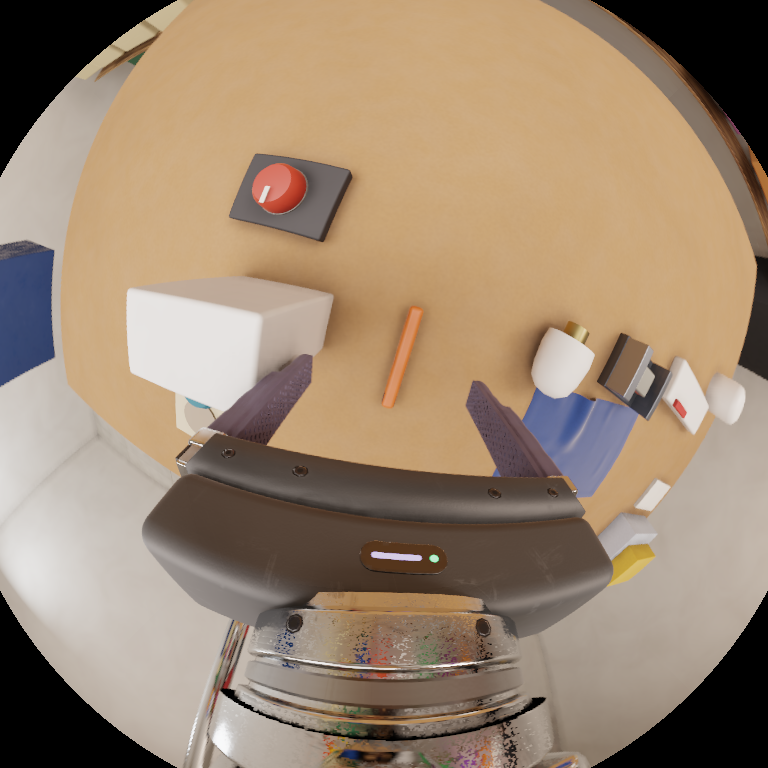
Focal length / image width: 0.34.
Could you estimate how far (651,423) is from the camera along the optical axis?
1.119ft

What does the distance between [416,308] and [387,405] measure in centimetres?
12.3

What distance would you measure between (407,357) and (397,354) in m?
0.012

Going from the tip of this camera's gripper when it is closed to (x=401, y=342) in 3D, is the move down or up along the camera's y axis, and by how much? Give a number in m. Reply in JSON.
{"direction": "up", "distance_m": 0.045}

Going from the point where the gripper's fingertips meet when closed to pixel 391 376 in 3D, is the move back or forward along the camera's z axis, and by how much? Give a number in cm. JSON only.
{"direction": "forward", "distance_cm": 10.3}

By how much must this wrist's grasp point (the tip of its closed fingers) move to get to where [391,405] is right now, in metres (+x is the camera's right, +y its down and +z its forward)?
(0.003, 0.029, 0.117)

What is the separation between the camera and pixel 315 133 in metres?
0.210

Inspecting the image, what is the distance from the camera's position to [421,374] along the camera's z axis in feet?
1.065

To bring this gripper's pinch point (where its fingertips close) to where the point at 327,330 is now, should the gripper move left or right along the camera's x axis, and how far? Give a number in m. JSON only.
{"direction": "left", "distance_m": 0.074}

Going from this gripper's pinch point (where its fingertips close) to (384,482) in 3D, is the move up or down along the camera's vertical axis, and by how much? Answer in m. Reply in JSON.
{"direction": "down", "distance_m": 0.030}

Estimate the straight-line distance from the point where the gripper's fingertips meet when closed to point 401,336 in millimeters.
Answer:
103

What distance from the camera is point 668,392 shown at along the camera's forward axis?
0.284 m

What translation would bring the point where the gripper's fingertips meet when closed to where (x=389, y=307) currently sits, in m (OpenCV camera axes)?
(0.000, -0.086, 0.087)

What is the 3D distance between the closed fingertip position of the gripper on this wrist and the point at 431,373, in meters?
0.127

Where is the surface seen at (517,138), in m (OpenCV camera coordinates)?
(0.169, -0.311, 0.197)

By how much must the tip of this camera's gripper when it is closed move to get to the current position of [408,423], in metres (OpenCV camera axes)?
(0.027, 0.056, 0.144)

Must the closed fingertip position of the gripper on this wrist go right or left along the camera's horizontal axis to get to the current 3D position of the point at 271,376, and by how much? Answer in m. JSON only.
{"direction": "left", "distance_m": 0.075}

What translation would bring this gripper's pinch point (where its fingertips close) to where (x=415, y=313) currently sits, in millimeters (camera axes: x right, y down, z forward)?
(28, -75, 73)

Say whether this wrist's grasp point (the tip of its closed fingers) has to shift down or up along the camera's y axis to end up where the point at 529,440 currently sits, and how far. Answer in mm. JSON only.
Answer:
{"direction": "down", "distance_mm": 33}
